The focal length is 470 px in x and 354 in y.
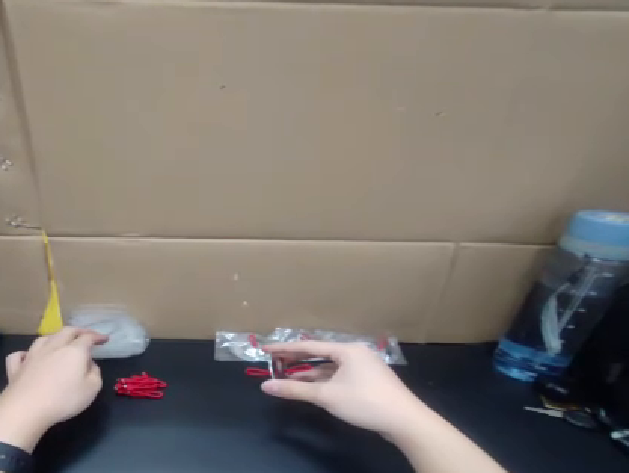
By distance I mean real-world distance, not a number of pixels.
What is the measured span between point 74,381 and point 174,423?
11.7cm

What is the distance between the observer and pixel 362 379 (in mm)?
370

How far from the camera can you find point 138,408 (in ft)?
1.347

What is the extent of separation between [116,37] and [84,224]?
224 mm

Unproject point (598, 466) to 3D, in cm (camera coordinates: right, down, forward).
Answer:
(26.6, 28.6, 45.6)

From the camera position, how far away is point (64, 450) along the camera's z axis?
0.338 m

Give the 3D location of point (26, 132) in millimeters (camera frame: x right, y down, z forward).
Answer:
(-275, -132, 443)

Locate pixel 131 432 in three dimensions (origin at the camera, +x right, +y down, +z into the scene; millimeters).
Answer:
(-164, 234, 375)

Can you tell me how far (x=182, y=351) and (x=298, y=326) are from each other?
0.506 ft

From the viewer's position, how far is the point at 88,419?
0.381 meters

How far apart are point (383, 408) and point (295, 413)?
0.129 metres

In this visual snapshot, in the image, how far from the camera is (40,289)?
511 mm

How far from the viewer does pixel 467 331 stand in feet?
2.110

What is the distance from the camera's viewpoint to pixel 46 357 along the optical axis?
36.0 cm

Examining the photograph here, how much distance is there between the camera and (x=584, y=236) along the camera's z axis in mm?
525

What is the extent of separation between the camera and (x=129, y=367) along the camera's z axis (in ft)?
1.575

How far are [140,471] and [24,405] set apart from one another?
121 millimetres

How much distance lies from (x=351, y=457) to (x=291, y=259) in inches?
11.23
